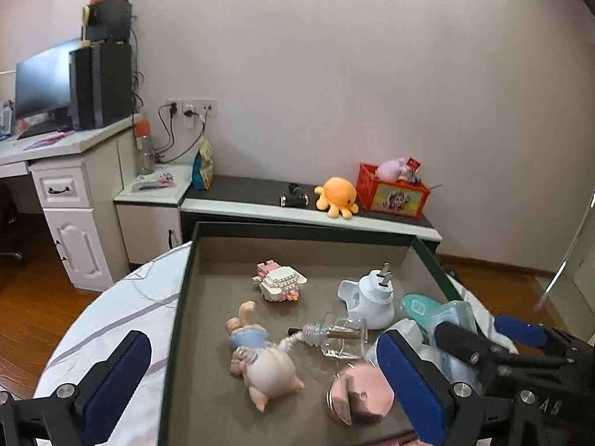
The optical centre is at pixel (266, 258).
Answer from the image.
With axes x right, y down, z forward, give the vector in centimetres that goes from the camera to the pig figurine. [0.2, 7.7, 18.5]
Give the 3D coordinates of the orange plush octopus relative to the camera origin, in centimetres, with the axis convention x right, y down, z forward. [31.2, -24.1, 107.3]
pos of the block toy relative to cam, x right, y down, z forward, in centimetres [1.8, 3.0, 26.9]
